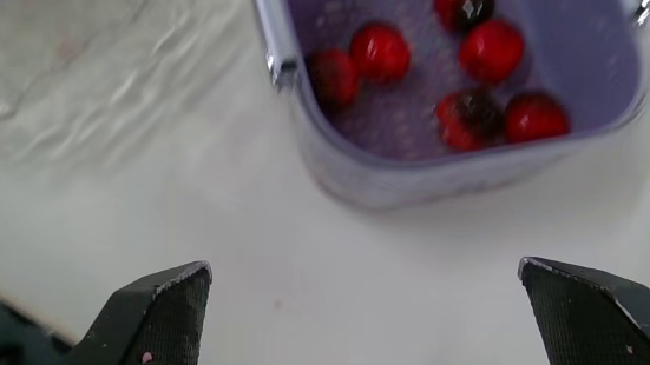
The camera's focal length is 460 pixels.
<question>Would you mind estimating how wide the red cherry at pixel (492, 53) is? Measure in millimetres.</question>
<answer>30 millimetres</answer>
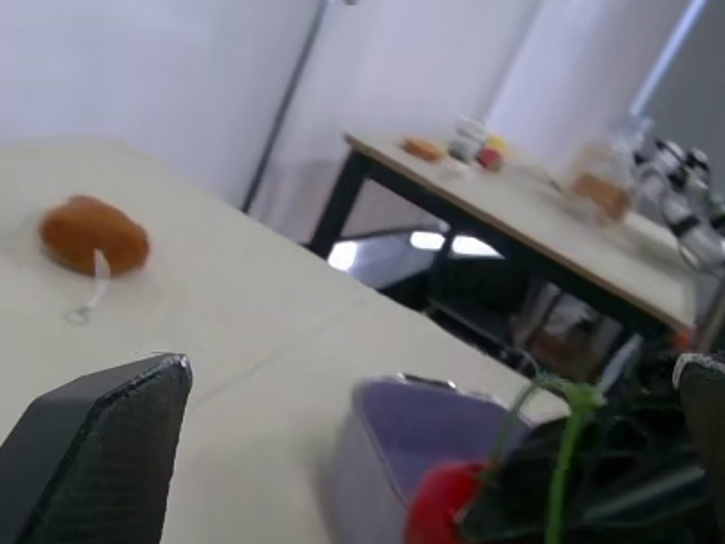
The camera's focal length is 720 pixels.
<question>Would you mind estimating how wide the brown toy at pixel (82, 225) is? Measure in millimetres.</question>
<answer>79 millimetres</answer>
